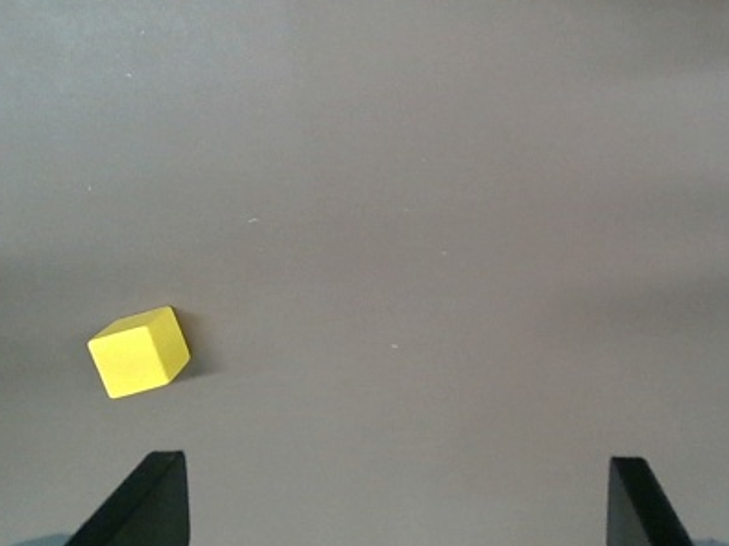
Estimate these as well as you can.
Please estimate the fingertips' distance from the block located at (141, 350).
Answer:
427 millimetres
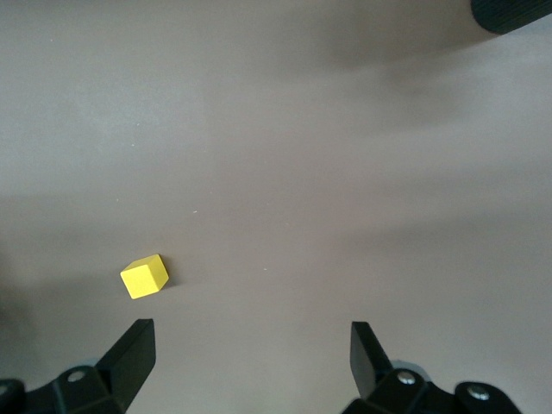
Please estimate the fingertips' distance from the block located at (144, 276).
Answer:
409 millimetres
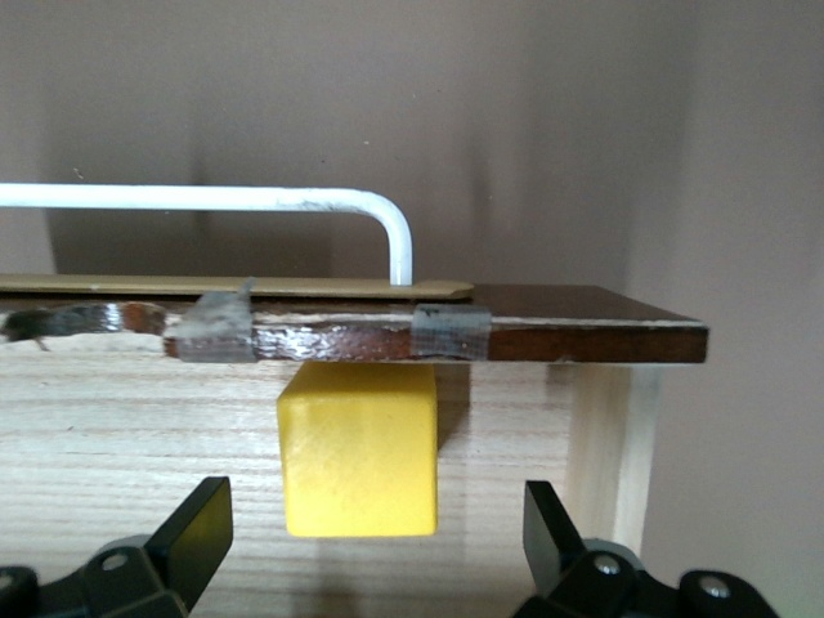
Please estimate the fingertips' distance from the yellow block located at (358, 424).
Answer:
25 millimetres
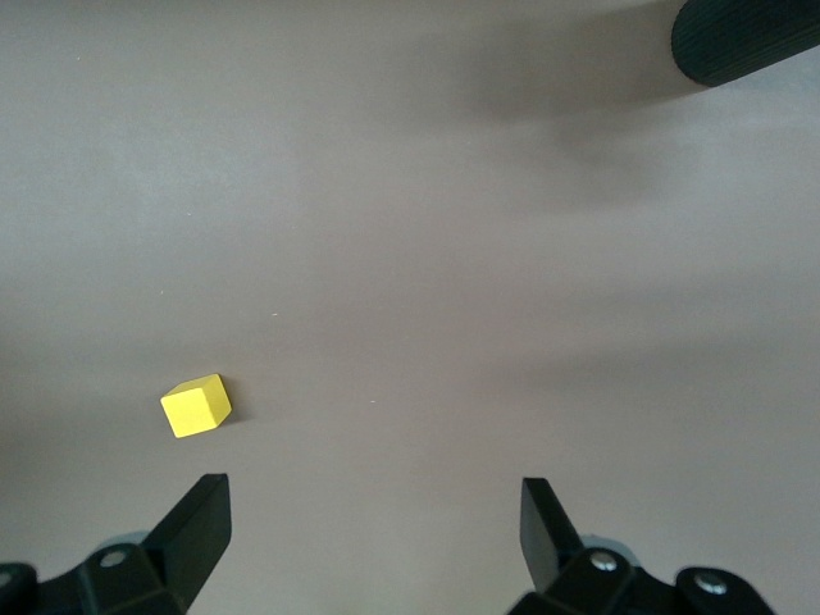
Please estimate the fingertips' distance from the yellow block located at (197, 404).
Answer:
427 millimetres
